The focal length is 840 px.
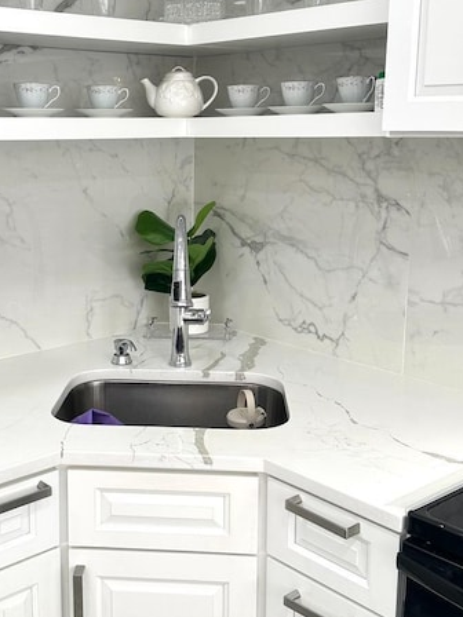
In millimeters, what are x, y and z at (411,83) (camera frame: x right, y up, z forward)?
(342, 433, 1632)

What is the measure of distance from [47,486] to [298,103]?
3.40 ft

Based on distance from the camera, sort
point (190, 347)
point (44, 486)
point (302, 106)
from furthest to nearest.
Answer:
point (190, 347) → point (302, 106) → point (44, 486)

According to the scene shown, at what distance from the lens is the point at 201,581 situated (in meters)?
1.72

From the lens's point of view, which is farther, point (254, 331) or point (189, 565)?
point (254, 331)

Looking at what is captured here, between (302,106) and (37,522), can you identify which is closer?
(37,522)

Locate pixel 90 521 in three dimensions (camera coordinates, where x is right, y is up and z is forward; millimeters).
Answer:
(-286, -429, 1685)

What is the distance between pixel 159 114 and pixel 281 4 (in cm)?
44

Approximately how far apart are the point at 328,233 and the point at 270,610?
98cm

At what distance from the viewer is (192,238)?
245 centimetres

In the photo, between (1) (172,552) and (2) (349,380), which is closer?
(1) (172,552)

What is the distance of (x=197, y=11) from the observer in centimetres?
213

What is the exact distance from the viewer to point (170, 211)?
2553 mm

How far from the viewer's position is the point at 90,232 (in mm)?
2346

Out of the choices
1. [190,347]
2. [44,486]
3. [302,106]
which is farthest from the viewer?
[190,347]

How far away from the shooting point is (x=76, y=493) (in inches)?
65.6

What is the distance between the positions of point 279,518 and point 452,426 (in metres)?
0.43

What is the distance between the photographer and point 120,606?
1729mm

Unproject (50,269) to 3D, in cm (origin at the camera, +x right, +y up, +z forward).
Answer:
(-50, 11, 227)

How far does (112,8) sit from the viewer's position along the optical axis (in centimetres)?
208

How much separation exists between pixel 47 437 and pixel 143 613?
41 centimetres

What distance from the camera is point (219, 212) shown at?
2537mm

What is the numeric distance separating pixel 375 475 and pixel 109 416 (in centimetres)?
65
